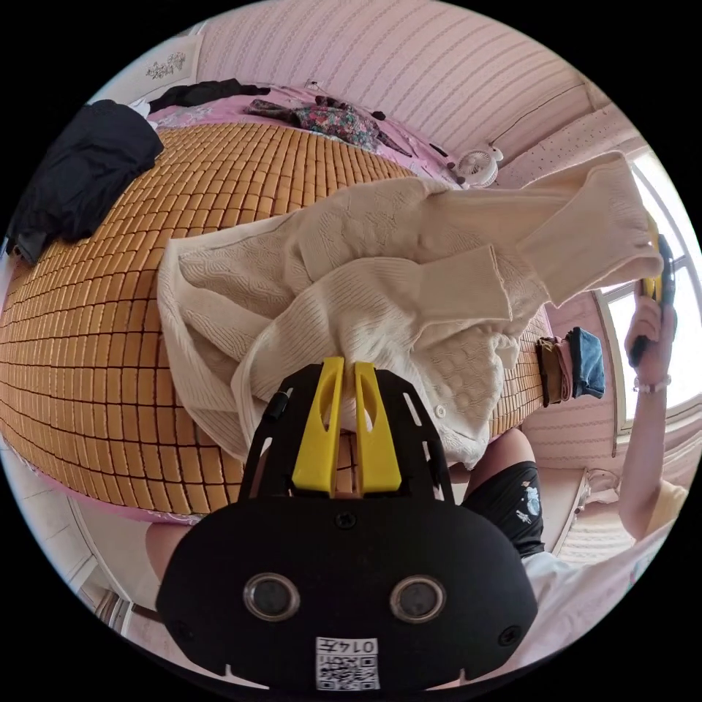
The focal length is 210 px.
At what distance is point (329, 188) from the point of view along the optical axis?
33.1 centimetres

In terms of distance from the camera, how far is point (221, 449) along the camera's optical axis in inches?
6.81

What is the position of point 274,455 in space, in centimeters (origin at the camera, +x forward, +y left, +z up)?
(6.6, 2.9, -3.5)

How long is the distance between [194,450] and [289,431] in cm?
17.7

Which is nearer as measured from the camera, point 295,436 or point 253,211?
point 295,436

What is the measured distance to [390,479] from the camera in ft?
0.200

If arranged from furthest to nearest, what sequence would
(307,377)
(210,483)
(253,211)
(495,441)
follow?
(495,441), (253,211), (210,483), (307,377)

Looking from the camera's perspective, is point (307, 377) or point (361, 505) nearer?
point (361, 505)

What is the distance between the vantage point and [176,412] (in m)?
0.161

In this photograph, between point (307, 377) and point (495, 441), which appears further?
point (495, 441)

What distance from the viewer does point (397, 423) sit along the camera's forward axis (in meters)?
0.081

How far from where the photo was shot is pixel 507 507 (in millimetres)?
285

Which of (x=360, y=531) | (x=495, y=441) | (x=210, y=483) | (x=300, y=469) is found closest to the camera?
(x=360, y=531)

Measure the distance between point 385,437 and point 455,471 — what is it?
593 millimetres

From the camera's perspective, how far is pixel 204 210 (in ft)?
0.691

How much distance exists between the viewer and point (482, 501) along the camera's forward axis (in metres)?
0.333

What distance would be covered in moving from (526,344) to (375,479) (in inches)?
31.33

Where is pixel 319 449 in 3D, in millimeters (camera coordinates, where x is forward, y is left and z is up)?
(70, 13, -33)

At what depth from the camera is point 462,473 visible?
483mm

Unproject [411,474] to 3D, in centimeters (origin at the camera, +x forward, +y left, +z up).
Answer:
(6.2, -1.9, -4.0)

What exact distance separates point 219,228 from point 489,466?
71.5 centimetres

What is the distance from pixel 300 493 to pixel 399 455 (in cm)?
3.7
